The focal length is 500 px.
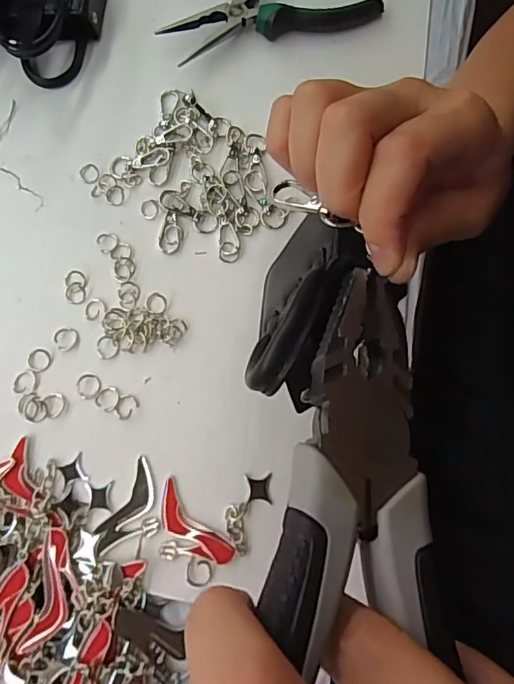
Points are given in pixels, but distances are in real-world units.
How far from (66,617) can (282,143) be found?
237 mm

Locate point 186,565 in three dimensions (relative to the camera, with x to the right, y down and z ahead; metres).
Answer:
(-0.036, 0.098, 0.287)

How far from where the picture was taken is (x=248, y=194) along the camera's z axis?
299 millimetres

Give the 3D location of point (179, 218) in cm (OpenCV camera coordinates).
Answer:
(-4.9, -8.0, 29.7)

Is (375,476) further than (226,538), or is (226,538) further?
(226,538)

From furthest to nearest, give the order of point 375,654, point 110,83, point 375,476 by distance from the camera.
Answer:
point 110,83 → point 375,476 → point 375,654

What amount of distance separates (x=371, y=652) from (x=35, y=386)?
21.5 cm

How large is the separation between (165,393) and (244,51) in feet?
0.754

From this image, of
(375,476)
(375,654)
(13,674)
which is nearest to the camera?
(375,654)

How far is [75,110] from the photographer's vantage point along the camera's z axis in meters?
0.302

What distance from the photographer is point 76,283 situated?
0.291 m

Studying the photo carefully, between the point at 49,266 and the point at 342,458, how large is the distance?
0.215m

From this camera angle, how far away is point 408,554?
0.150 m

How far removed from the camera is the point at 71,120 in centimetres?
30.1

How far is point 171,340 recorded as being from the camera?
11.48 inches

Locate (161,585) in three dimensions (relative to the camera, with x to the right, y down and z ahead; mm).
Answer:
(-48, 106, 285)

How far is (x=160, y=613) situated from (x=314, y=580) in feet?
0.553

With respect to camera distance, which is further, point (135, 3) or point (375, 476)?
point (135, 3)

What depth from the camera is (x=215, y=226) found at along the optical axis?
0.297 meters

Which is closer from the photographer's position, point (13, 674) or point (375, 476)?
point (375, 476)

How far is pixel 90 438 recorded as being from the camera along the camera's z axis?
0.945ft

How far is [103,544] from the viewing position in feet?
0.923

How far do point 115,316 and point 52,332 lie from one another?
3.6cm
